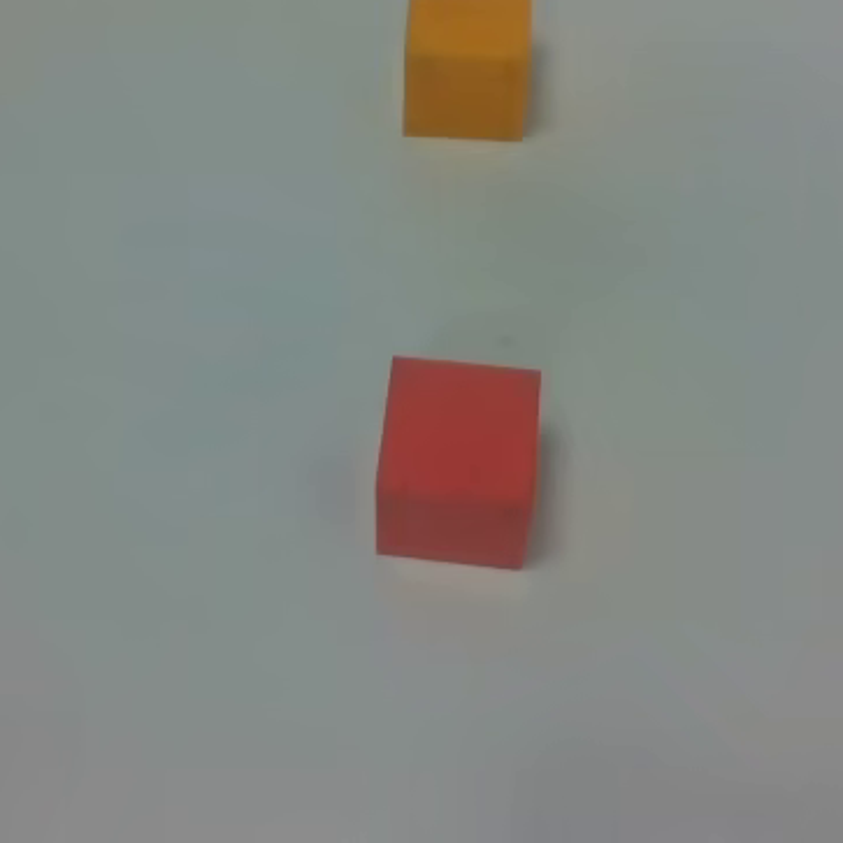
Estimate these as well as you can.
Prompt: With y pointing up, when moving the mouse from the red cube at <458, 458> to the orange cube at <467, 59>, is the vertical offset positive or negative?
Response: Positive.

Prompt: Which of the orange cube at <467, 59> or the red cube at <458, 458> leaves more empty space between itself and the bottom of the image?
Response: The orange cube.

